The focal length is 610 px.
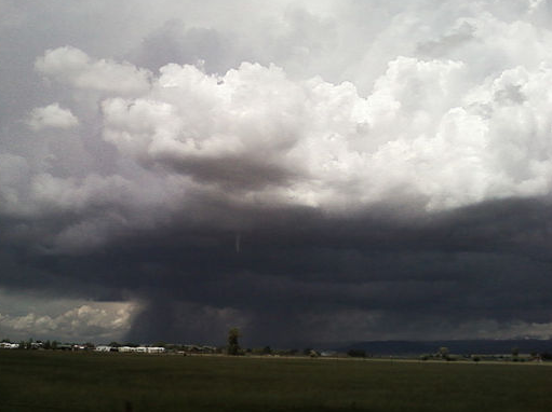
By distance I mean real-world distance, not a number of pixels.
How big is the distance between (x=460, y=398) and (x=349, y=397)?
10.7 metres

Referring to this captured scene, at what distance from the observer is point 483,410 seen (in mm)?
46290

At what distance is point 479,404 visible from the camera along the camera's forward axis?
5056 cm

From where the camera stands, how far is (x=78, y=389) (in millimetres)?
50861

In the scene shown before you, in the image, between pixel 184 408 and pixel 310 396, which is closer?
pixel 184 408

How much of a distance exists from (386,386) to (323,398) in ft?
70.7

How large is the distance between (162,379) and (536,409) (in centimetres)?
4202

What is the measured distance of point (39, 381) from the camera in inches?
2341

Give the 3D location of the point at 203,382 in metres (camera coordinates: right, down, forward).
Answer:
(-8.34, 20.35, 69.53)

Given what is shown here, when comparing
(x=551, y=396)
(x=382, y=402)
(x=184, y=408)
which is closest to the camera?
(x=184, y=408)

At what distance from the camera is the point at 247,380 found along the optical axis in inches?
2982

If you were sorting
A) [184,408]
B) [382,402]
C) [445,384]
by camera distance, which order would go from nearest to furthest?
[184,408]
[382,402]
[445,384]

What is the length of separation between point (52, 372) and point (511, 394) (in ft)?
178

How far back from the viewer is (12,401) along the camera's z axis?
38828 millimetres

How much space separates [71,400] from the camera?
132 ft

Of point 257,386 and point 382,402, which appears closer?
point 382,402

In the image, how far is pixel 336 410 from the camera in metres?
43.2

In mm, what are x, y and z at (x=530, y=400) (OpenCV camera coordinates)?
(23013, 17665, 55880)

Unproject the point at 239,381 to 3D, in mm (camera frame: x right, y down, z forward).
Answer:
(-4475, 21308, 73443)

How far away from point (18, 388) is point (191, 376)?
1272 inches

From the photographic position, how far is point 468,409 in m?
46.5

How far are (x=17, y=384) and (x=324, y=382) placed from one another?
119 ft

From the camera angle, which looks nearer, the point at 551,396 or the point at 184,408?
the point at 184,408
